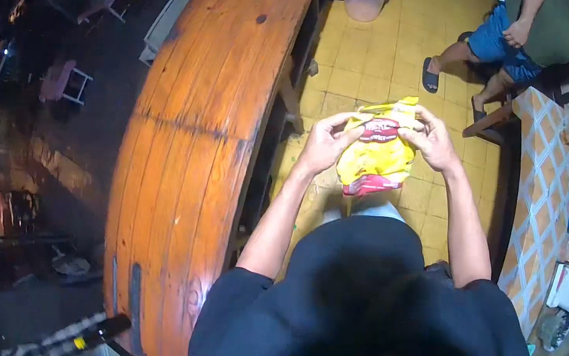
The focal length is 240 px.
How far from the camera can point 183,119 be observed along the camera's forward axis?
0.735 m

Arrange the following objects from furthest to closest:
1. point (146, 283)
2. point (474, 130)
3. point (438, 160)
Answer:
point (474, 130) > point (146, 283) > point (438, 160)

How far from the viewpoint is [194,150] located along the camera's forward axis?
2.344 feet

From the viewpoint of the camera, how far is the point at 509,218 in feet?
2.956

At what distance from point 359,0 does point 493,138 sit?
4.602ft

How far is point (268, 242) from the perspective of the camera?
0.403m

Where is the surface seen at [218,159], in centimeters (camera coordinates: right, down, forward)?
(-19.7, -5.4, 70.2)

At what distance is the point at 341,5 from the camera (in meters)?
1.447

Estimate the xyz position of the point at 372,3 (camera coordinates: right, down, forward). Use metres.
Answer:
(0.627, -1.335, 1.390)

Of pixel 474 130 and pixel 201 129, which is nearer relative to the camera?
pixel 201 129

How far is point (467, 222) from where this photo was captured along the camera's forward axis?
1.034ft

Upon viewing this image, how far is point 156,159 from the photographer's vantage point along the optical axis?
2.418 ft

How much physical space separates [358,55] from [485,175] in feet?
3.959

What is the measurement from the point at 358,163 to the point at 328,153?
0.262 ft

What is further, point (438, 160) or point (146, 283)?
point (146, 283)

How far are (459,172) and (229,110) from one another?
63.1cm

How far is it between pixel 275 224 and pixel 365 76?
140.2cm

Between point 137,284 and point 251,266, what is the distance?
23.69 inches

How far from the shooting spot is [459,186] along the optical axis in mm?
322

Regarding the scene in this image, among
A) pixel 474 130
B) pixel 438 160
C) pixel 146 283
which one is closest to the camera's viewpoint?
pixel 438 160

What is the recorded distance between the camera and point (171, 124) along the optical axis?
0.740m

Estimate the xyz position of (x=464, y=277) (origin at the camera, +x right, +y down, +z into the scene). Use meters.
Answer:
(0.308, 0.176, 0.306)
